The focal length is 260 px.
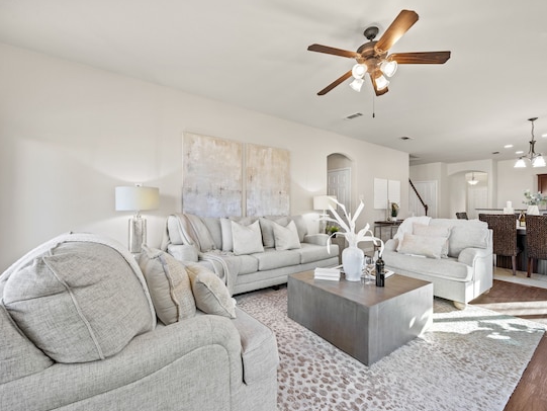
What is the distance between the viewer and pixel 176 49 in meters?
2.79

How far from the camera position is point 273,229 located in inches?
151

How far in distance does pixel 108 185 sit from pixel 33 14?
1.70m

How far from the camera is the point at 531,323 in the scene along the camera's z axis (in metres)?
2.38

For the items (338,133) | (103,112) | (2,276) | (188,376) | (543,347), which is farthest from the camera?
(338,133)

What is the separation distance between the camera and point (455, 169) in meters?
8.87

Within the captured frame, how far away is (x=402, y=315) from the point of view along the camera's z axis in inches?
79.5

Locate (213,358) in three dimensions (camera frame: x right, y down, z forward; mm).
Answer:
(-247, 648, 1118)

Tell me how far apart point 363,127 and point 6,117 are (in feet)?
17.1

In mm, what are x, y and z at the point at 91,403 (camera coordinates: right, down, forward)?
(-585, 641, 880)

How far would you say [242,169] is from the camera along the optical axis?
171 inches

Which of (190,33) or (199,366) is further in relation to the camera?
(190,33)

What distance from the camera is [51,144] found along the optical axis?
302cm

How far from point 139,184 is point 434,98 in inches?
171

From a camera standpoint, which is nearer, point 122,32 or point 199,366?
point 199,366

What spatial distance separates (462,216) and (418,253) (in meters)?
4.39

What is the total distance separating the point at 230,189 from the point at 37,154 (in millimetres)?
2244

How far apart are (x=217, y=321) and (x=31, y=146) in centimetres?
312

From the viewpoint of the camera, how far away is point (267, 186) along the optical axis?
460 cm

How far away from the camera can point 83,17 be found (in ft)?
7.79

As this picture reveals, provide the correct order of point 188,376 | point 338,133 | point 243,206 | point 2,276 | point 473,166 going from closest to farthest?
point 188,376, point 2,276, point 243,206, point 338,133, point 473,166

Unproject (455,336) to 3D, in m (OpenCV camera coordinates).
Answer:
(1.59, 1.14, 2.18)

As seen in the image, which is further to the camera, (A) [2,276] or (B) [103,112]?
(B) [103,112]
